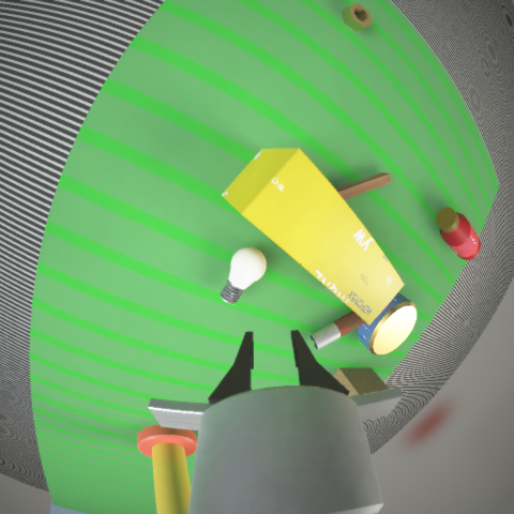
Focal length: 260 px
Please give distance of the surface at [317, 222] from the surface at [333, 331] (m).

about 0.167 m

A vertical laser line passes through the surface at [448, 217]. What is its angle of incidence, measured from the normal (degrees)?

about 90 deg

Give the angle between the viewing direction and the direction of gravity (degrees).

about 29 deg

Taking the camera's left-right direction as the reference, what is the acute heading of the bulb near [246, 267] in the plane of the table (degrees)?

about 57 deg

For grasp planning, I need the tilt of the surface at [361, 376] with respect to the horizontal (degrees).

about 90 deg

